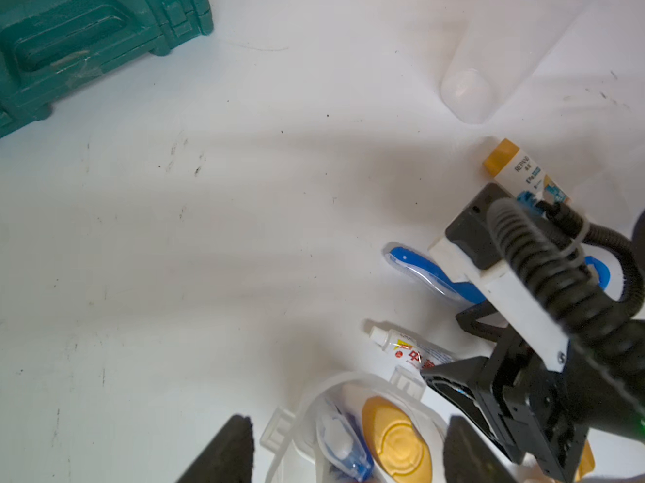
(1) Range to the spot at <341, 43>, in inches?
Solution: approximately 14.1 inches
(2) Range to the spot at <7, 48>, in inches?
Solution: approximately 11.0 inches
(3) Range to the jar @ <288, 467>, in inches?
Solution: approximately 9.5 inches
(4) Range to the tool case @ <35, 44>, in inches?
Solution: approximately 11.5 inches
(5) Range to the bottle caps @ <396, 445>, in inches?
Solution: approximately 5.7 inches
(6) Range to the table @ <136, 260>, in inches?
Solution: approximately 11.0 inches
